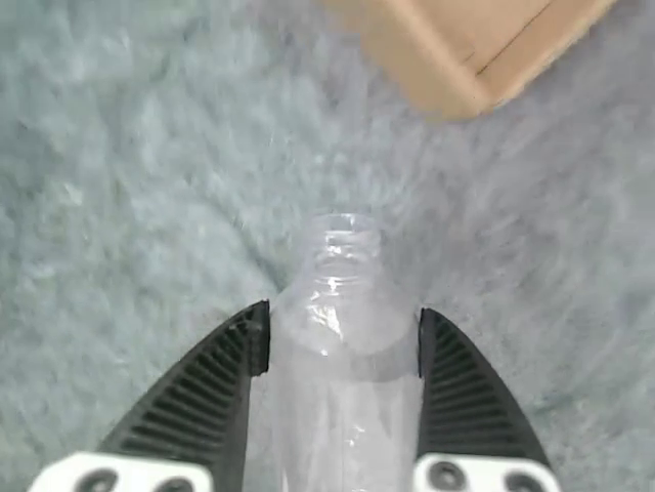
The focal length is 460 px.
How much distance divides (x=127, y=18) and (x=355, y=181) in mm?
109

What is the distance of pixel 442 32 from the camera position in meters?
0.18

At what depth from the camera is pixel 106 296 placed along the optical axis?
19.7 centimetres

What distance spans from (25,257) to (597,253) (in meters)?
0.25

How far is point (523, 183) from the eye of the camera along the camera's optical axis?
0.20m

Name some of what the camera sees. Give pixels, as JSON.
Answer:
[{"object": "cardboard box", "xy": [466, 57]}, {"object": "clear bottle", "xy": [346, 339]}]

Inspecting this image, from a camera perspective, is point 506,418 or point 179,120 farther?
point 179,120

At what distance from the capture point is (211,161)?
19.0 centimetres

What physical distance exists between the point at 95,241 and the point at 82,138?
0.04 meters

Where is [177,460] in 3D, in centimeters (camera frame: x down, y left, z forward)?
(3.7, 2.8, 8.1)

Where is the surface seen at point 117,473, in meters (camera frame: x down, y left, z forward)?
(0.035, 0.035, 0.073)

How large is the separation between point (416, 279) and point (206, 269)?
0.09 metres

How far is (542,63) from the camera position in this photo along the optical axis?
15.0 centimetres

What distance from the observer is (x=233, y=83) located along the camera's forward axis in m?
0.18

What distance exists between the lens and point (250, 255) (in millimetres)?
198

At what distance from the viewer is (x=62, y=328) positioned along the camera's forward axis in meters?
0.20

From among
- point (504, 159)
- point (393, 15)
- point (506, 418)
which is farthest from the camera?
point (504, 159)

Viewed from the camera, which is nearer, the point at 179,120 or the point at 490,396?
the point at 490,396
